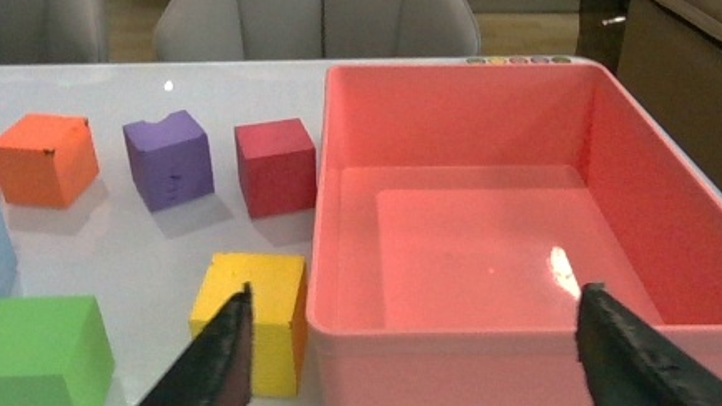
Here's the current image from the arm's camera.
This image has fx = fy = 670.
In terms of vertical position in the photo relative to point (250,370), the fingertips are further up.
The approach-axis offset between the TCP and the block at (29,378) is 16.2 cm.
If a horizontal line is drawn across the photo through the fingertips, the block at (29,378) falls below it.
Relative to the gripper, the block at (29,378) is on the left.
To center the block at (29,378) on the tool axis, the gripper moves 16.7 cm to the left and 20.4 cm down.
